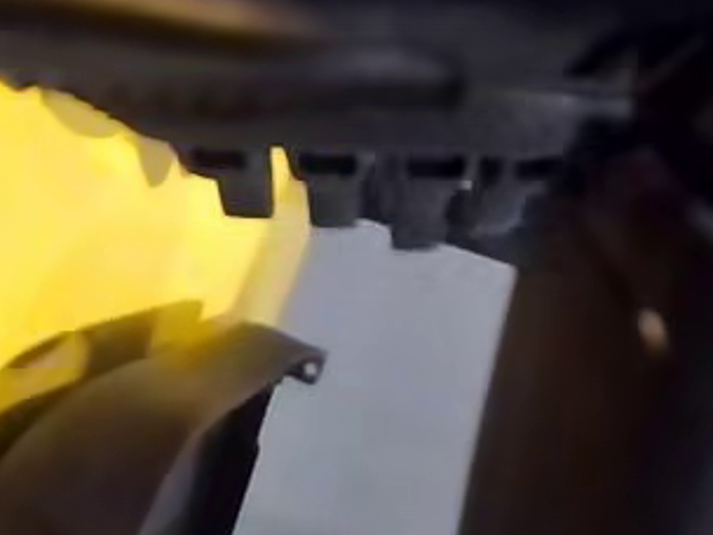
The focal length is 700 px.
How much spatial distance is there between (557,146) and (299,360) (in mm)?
158

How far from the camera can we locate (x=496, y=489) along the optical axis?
64 mm

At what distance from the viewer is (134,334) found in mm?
224

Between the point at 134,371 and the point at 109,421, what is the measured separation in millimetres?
23

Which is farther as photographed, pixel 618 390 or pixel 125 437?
pixel 125 437

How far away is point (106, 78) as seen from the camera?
2.43 inches

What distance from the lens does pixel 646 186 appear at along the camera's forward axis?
0.168 ft

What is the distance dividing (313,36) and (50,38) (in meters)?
0.022

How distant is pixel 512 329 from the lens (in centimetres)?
6.9

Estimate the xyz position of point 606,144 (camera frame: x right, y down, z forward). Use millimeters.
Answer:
(21, -10, 60)

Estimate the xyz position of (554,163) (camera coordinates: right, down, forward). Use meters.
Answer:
(0.019, -0.010, 0.067)

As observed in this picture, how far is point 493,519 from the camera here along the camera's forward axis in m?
0.063

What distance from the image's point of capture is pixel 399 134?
0.067m

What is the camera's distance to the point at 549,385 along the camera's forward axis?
2.29 inches

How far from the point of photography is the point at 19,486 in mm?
141

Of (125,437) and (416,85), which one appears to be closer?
(416,85)

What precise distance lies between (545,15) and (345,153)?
30mm

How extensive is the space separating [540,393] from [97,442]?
0.399 ft

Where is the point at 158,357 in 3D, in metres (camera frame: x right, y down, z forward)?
(-0.054, 0.025, 0.192)
